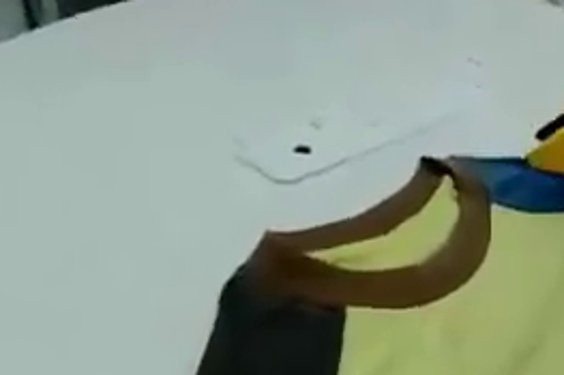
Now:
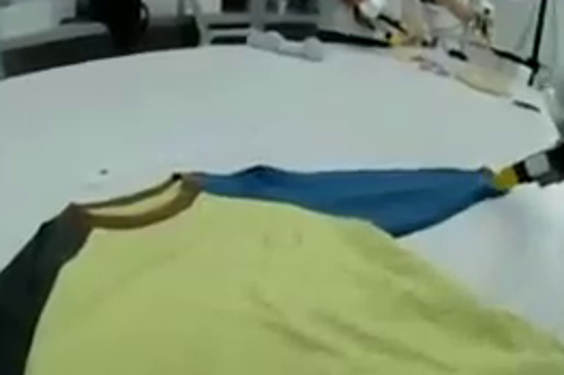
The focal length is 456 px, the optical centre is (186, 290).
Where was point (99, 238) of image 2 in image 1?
[365, 324]
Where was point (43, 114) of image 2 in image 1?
[141, 54]
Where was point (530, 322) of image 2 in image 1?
out of view
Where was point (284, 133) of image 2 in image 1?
[510, 89]
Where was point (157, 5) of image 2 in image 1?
out of view
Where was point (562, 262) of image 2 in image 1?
out of view
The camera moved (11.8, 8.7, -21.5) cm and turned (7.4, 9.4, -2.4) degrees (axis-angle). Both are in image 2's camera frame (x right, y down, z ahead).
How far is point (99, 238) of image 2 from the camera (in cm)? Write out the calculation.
Same point in image 1: (365, 324)
Lens distortion: too large to triangulate
Depth by eye ~ 38.9 cm
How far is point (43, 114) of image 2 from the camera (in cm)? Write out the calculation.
Same point in image 1: (141, 54)
Lens distortion: too large to triangulate
Depth by eye ~ 66.8 cm
